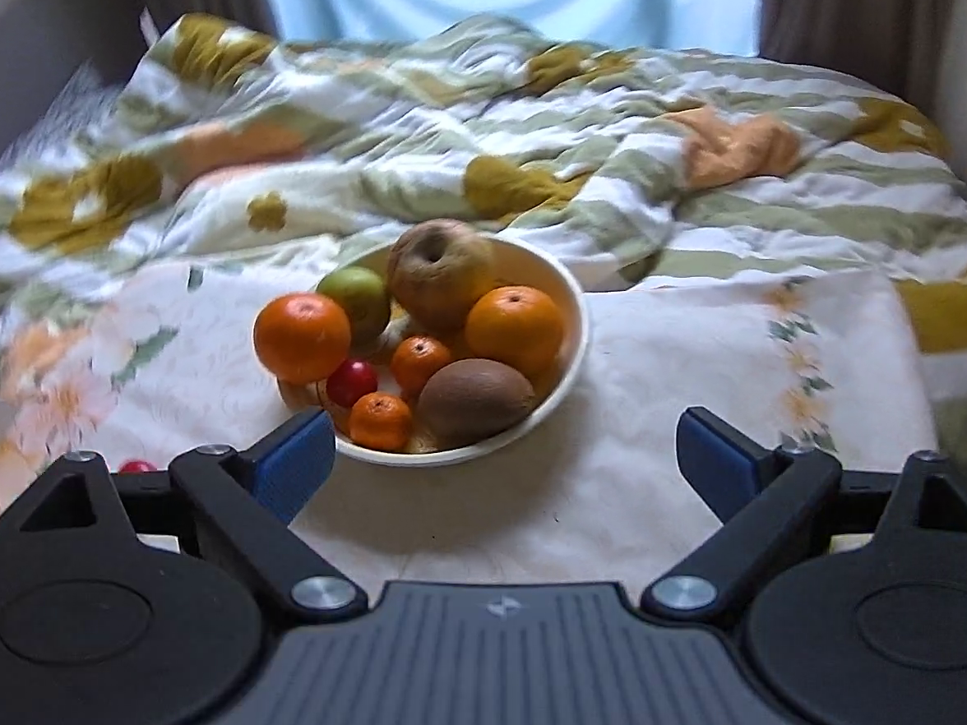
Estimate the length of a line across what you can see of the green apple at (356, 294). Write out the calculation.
Actual size: about 5.0 cm
Edge pixels: (339, 268), (382, 332)
Apparent size = sqrt((382 - 339)^2 + (332 - 268)^2) = 77 px
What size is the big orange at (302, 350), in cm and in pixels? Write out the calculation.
Actual size: about 5.3 cm
Edge pixels: (302, 293), (302, 384)
Apparent size = 384 - 293 = 91 px
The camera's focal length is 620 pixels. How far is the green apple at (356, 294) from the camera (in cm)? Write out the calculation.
Distance from the camera = focal length * actual size / apparent size = 620 * 5.0 / 77 = 40.3 cm
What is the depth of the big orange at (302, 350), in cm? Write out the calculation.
Distance from the camera = focal length * actual size / apparent size = 620 * 5.3 / 91 = 36.1 cm
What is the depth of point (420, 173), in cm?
85.7
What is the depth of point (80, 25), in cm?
125.9
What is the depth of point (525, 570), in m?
0.284
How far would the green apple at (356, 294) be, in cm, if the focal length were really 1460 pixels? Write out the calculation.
Distance from the camera = focal length * actual size / apparent size = 1460 * 5.0 / 77 = 94.8 cm
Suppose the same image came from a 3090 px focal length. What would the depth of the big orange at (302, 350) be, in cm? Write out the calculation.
Distance from the camera = focal length * actual size / apparent size = 3090 * 5.3 / 91 = 180.0 cm
